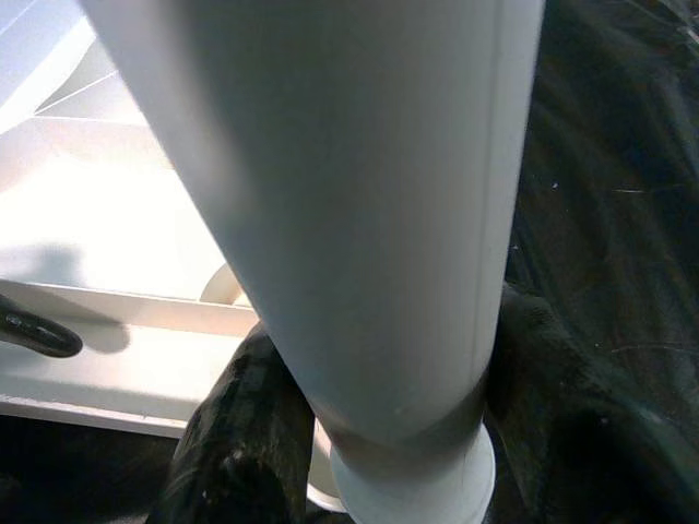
**What's the camera depth reading for the point at <596, 138>? Answer in millimetres. A rough figure will do. Leave out the unit.**
342

**Which is farther out, the point at <319, 49> or the point at <581, 354>?**
point at <581, 354>

**From the camera, how far is the point at <319, 352>? Answer in millimetres. A rough figure will do. Leave out the unit.**
59

**Work out how far the point at <328, 367> is from the camera's viewpoint. Answer in millimetres. A rough figure will do. Leave out the unit.**
60

**Quick one: depth of the point at <565, 273>? Answer in millimetres. A rough figure will do. Leave out the unit.**
269

